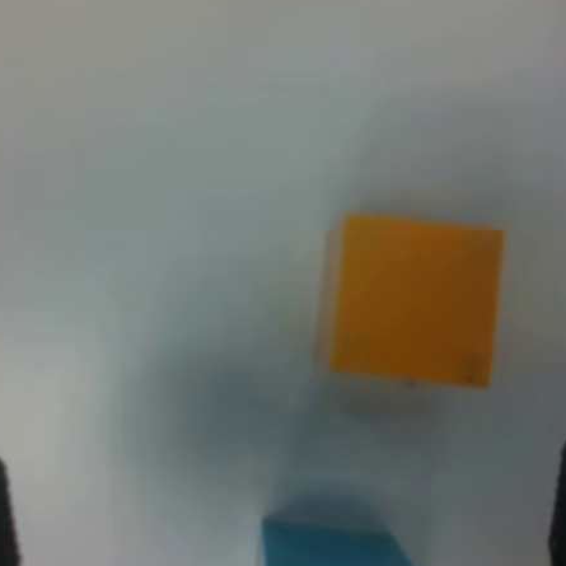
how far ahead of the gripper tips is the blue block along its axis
Around 5.3 cm to go.
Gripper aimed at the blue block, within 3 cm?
no
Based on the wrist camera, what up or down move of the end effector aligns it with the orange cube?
Go 0.4 cm up.
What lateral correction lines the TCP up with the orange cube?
Just about 3.7 cm right.
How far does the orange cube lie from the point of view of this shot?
About 18.2 cm from the camera.
